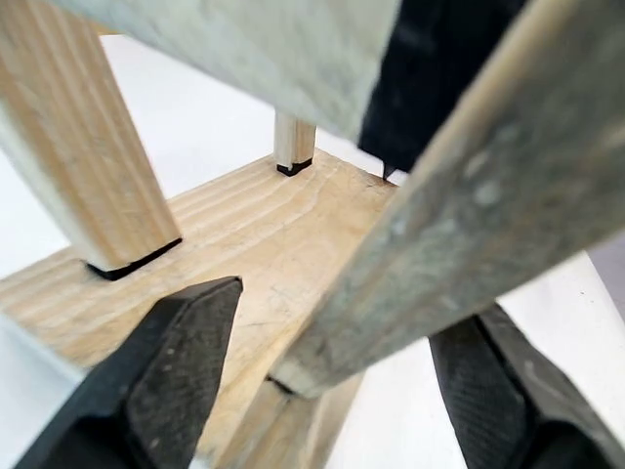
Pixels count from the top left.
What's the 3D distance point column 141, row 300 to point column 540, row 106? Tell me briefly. About 0.152 m, straight-line.
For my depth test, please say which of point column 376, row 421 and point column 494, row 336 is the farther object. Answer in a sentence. The farther one is point column 376, row 421.
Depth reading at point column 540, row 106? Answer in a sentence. It's 0.036 m away.
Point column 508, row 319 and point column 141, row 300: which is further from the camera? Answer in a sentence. It would be point column 141, row 300.
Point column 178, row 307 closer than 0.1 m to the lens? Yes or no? Yes.
